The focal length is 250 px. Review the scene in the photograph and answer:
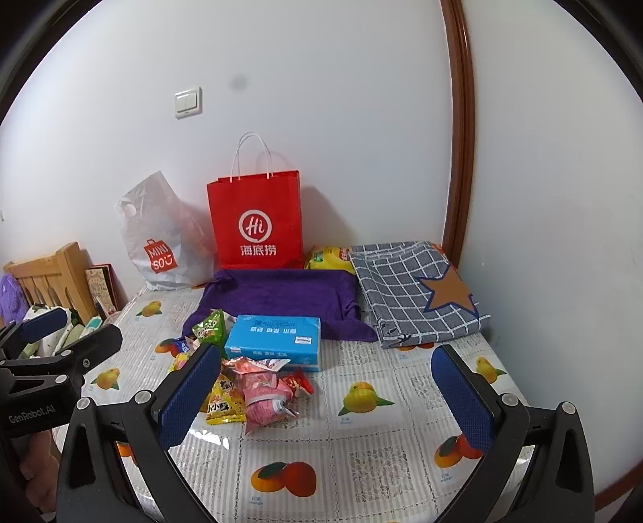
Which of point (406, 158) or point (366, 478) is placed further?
point (406, 158)

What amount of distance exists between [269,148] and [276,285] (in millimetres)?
371

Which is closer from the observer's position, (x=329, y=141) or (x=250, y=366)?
(x=250, y=366)

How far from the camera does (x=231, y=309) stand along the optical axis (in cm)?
53.6

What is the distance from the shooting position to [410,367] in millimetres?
397

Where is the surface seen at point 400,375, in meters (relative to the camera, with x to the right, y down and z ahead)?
(0.126, 0.173, 0.383)

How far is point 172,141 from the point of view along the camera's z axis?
55.1 centimetres

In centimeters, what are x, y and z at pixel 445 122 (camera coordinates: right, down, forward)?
(35.7, -45.4, 58.0)

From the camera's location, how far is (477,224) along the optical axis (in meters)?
0.616

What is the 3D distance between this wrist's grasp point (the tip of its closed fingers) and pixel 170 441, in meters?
0.093

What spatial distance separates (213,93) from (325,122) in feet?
1.109

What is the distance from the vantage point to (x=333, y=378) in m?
0.384

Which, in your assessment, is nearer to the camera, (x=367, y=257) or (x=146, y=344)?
(x=146, y=344)

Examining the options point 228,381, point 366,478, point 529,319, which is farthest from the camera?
point 529,319

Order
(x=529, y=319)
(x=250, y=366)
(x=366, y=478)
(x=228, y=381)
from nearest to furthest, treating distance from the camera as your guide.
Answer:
1. (x=366, y=478)
2. (x=228, y=381)
3. (x=250, y=366)
4. (x=529, y=319)

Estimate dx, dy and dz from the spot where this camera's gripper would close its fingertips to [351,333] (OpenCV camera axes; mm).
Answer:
(45, 75, 328)

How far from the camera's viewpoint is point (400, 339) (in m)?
0.422

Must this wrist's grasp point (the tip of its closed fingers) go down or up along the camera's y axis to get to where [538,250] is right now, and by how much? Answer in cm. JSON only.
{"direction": "up", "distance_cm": 8.7}

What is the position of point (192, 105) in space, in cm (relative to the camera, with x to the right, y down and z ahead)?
(-37.9, -47.6, 50.4)

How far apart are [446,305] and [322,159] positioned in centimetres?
48.9

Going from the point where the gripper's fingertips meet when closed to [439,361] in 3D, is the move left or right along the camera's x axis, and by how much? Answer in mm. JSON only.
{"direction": "right", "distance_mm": 49}

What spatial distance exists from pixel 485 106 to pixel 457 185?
26.8cm

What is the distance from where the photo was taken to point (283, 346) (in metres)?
0.372

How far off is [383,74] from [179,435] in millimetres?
788

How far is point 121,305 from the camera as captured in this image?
31.27 inches

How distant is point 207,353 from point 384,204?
68.6 centimetres

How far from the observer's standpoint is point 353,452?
0.267 metres
